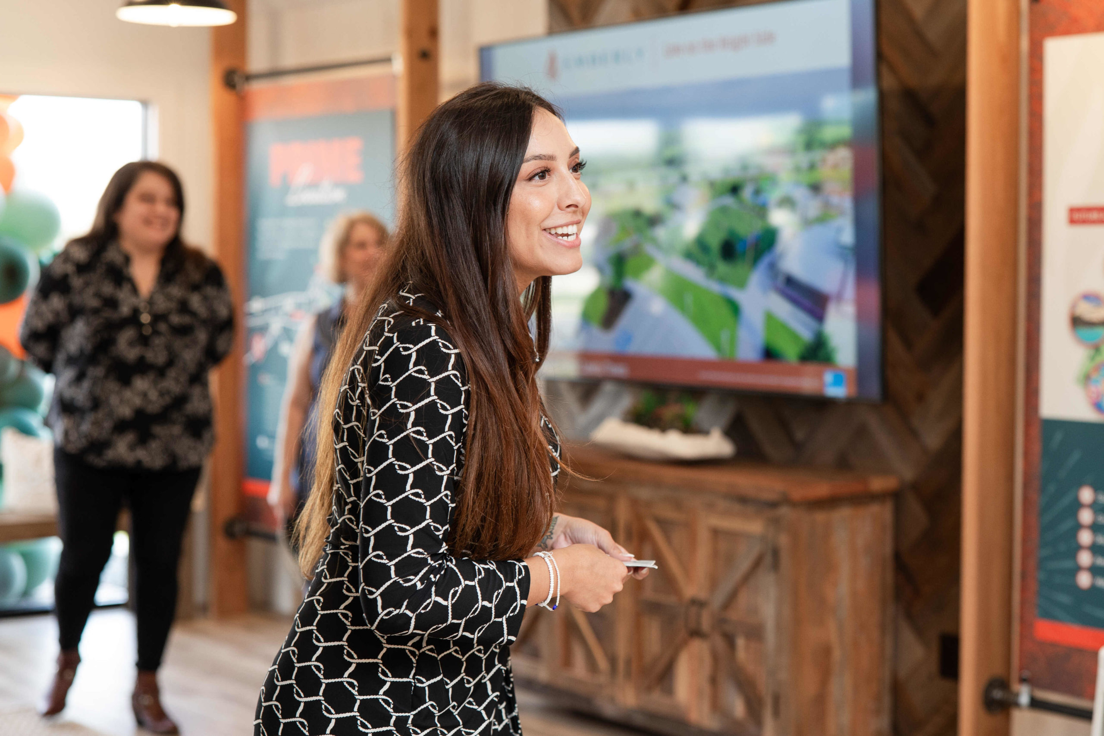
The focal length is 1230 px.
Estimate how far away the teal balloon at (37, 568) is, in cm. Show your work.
Endpoints: (12, 542), (31, 592)
Real size ≈ 23.9 cm
Size in the image = √((31 - 12)² + (592 - 542)²) = 53 px
Depth = focal length · real size / size in the image = 1230 · 23.9 / 53 = 554.7 cm
